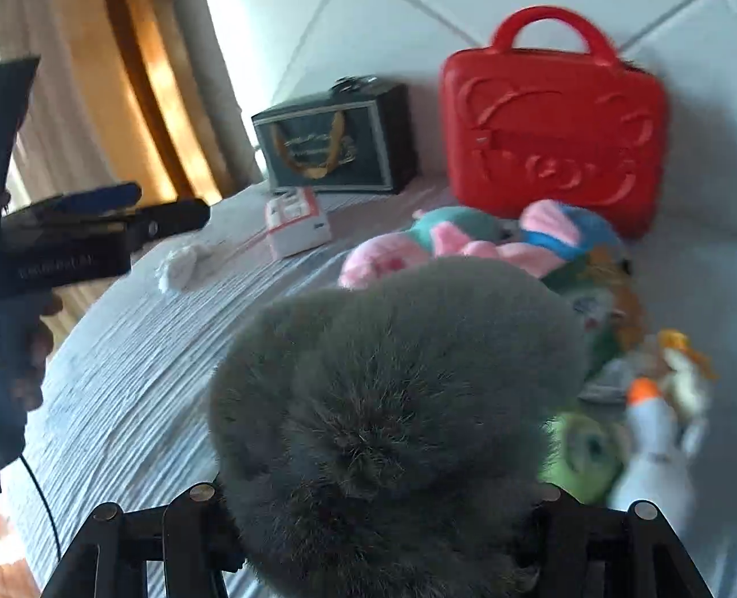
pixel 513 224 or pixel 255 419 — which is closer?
pixel 255 419

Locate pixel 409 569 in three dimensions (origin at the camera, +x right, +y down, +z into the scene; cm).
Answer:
(0.9, 5.8, 5.9)

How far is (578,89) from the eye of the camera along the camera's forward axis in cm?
27.7

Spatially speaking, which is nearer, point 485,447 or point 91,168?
point 485,447

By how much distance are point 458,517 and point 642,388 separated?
0.216 m

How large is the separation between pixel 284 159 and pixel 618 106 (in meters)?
0.536

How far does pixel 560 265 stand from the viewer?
10.21 inches

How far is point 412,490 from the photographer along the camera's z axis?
0.069m

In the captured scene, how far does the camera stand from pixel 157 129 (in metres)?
0.670

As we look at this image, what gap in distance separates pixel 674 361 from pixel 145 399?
530mm

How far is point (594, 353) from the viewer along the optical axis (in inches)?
8.29

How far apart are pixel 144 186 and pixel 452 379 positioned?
1033 mm

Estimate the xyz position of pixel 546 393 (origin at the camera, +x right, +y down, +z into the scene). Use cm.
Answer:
(4.1, 2.1, 7.3)

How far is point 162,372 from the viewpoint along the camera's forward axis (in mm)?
373

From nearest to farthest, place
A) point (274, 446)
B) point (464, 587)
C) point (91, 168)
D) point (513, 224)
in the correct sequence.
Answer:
point (464, 587)
point (274, 446)
point (513, 224)
point (91, 168)

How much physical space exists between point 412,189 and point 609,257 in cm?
38.6

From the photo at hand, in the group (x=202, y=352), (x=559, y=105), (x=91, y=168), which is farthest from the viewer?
(x=91, y=168)

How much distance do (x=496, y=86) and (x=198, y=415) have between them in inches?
18.57

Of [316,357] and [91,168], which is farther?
[91,168]

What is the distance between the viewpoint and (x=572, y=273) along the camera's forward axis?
0.232m

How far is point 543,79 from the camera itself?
29.1 cm

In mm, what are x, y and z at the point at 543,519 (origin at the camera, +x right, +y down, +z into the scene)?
(44, 54, 67)

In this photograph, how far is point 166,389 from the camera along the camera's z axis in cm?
35.0
